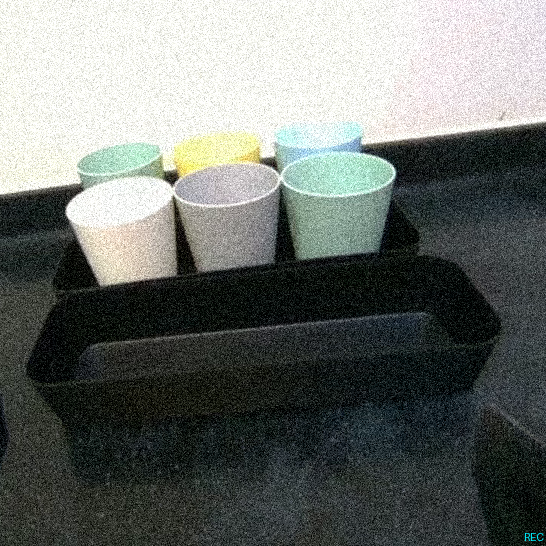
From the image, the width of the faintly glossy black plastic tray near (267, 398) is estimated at 9.2 cm.
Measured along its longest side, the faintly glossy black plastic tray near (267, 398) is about 26.9 cm.
